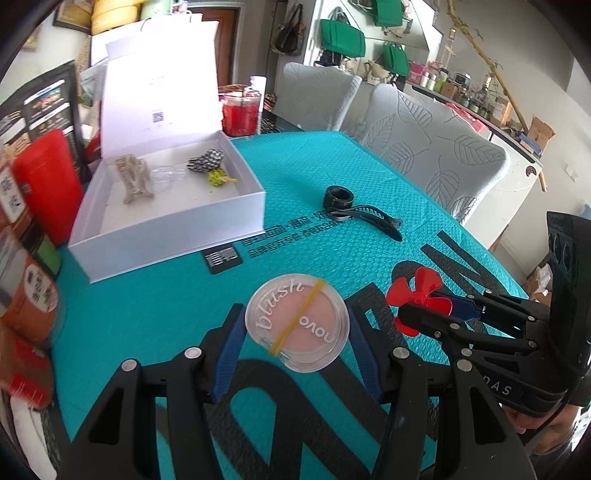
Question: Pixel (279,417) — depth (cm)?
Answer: 13.7 cm.

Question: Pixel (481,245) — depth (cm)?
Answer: 30.8 cm.

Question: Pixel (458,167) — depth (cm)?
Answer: 43.0 cm.

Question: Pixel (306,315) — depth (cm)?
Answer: 11.2 cm.

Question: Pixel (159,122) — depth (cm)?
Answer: 28.9 cm.

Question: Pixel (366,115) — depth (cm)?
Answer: 55.7 cm.

